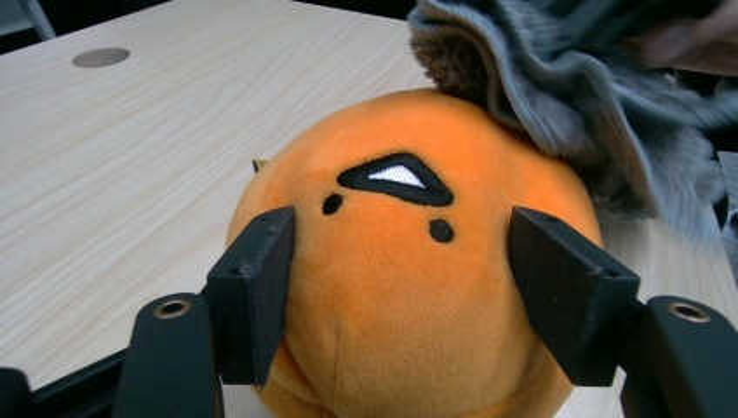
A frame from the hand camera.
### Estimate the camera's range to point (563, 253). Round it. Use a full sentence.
The camera sees point (563, 253) at a depth of 3 in.

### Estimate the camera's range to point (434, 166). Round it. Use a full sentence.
The camera sees point (434, 166) at a depth of 4 in.

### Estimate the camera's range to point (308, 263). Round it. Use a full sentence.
The camera sees point (308, 263) at a depth of 3 in.

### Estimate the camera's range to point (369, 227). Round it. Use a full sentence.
The camera sees point (369, 227) at a depth of 3 in.

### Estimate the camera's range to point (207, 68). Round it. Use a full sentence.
The camera sees point (207, 68) at a depth of 14 in.

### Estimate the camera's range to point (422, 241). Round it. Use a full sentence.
The camera sees point (422, 241) at a depth of 3 in.

